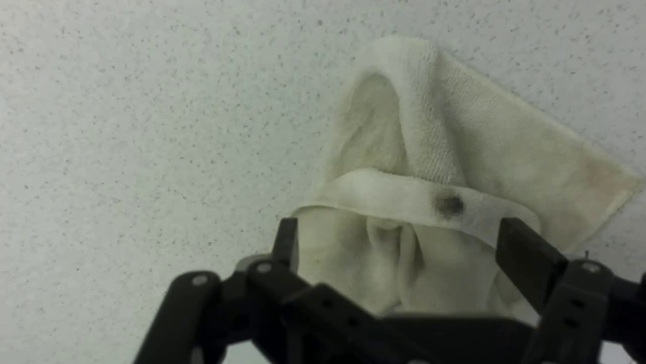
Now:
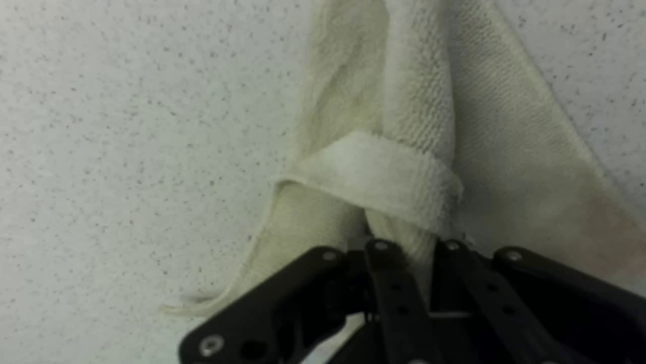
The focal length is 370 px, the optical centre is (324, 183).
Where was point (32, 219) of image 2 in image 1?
[77, 268]
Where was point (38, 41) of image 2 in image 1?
[94, 151]
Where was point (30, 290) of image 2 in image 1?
[70, 321]
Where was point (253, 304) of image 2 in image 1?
on the gripper
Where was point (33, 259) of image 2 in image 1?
[74, 297]
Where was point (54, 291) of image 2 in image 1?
[88, 321]
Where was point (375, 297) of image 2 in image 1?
on the gripper
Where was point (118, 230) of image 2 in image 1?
[140, 276]
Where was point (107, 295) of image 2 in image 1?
[129, 324]
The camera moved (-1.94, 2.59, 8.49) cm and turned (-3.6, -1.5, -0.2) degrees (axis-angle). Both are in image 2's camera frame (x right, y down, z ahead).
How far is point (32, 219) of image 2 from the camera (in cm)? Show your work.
In image 1: (77, 268)
Lens distortion: small
Without the rotation = (77, 268) rotated by (3.6, 1.5, 0.2) degrees = (93, 242)
Shift in x = 93 - 32 = 61 px
Pixels from centre = 93 - 324 = -231 px
Depth = (focal length * move right - pixels from centre * move ahead) / shift = (370 * (-1.94) - (-231) * 8.49) / 61 = (-717.8 - (-1961.19)) / 61 = 1243.39 / 61 = 20.4 cm
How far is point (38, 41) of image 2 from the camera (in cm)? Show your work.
In image 1: (94, 151)
Lens distortion: small
Without the rotation = (94, 151) rotated by (3.6, 1.5, 0.2) degrees = (106, 127)
Shift in y = 127 - 41 = 86 px
Pixels from centre = 127 - 183 = -56 px
Depth = (focal length * move down - pixels from centre * move ahead) / shift = (370 * 2.59 - (-56) * 8.49) / 86 = (958.3 - (-475.44)) / 86 = 1433.74 / 86 = 16.7 cm
